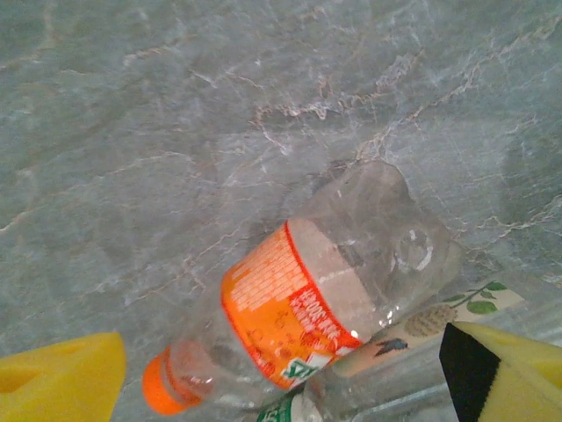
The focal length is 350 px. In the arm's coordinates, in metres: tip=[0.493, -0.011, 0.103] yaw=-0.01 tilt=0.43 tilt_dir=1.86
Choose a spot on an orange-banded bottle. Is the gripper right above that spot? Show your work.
Orange-banded bottle: at (362, 255)
Where the gripper would land: (293, 305)
Offset right in the image ≈ 0.024 m
Offset up in the image ≈ 0.018 m
Image right, in the arm's axes = (cos(yaw), sin(yaw)) = (cos(-0.01), sin(-0.01)) = (1.000, -0.010)
Image up, in the arm's axes = (-sin(yaw), cos(yaw)) = (0.010, 1.000)
Move = offset right × image right + offset up × image up = 0.024 × (1.000, -0.010) + 0.018 × (0.010, 1.000) = (0.024, 0.018) m
Goal = tip + move = (0.493, -0.011) + (0.024, 0.018) = (0.517, 0.007) m
Distance to move = √(0.024² + 0.018²) = 0.030 m
Lined up (within 0.02 m)? 0.030 ≥ 0.02, so no
